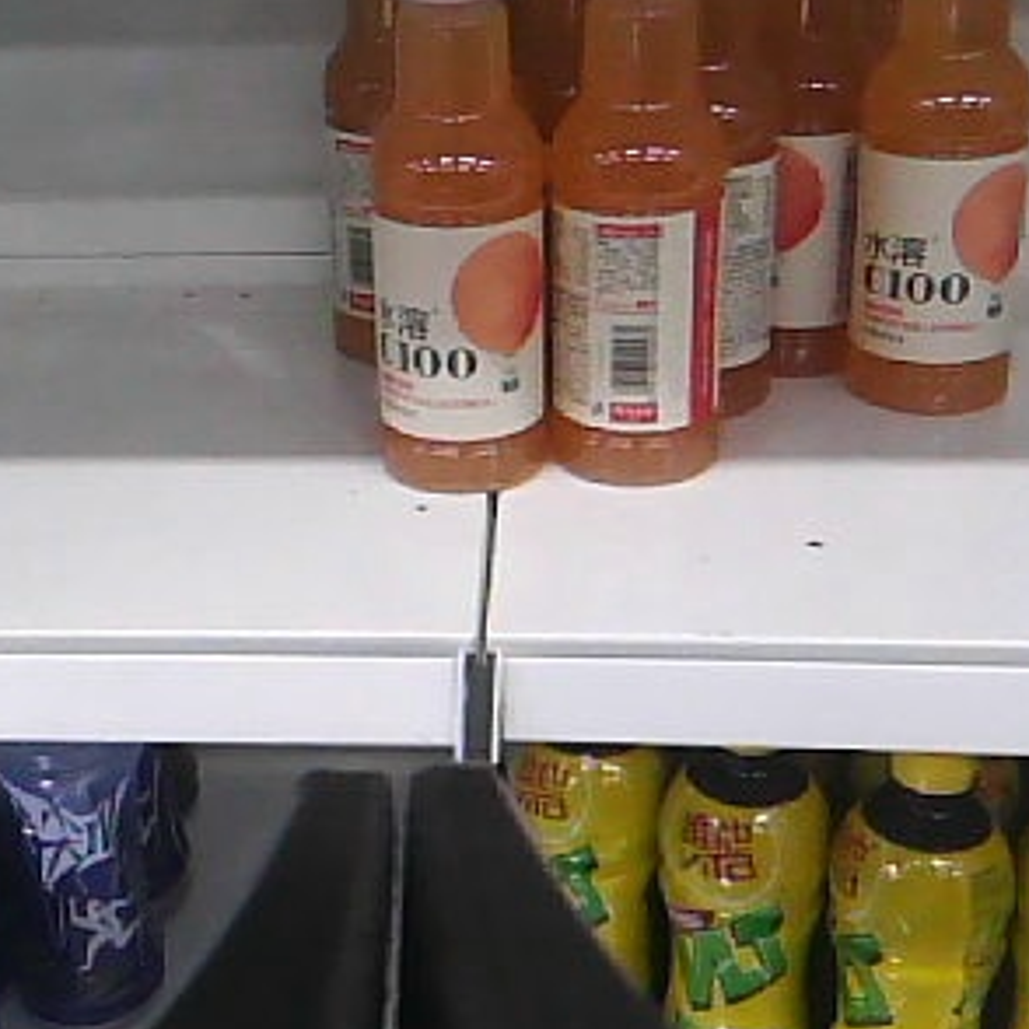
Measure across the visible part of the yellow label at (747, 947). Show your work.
Actual size ~ 5.4 cm
Opposite edges: (670, 943), (806, 951)
Apparent size = sqrt((806 - 670)**2 + (951 - 943)**2) = 136 px
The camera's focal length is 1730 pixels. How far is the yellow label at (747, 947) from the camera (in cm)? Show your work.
Depth = focal length * actual size / apparent size = 1730 * 5.4 / 136 = 68.7 cm
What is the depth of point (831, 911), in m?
0.69
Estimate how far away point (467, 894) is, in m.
0.10
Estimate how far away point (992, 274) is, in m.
0.67
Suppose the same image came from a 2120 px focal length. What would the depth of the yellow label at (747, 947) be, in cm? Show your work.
Depth = focal length * actual size / apparent size = 2120 * 5.4 / 136 = 84.2 cm
